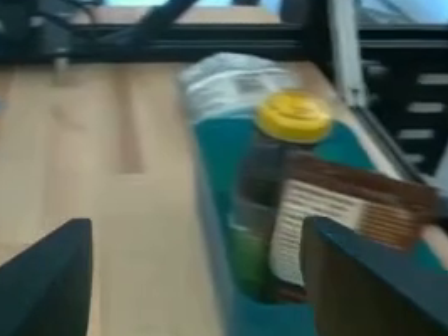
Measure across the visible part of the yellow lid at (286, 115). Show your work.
Physical size ~ 4.9 cm
Opposite edges: (257, 109), (331, 124)
Size in pixels = sqrt((331 - 257)**2 + (124 - 109)**2) = 76 px
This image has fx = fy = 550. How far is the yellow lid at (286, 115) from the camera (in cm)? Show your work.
Distance = focal length * physical size / size in pixels = 550 * 4.9 / 76 = 35.5 cm
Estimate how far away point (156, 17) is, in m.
0.636
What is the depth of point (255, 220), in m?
0.324
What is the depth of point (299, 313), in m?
0.291
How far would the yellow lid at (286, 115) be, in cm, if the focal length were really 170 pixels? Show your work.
Distance = focal length * physical size / size in pixels = 170 * 4.9 / 76 = 11.0 cm
